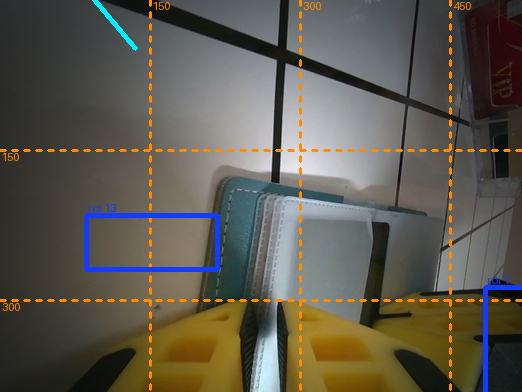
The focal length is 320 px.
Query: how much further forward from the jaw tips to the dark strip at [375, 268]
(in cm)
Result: 3.9
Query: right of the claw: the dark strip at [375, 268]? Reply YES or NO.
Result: YES
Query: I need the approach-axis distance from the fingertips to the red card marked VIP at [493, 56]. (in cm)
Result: 17.2
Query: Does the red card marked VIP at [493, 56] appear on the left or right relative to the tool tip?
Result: right
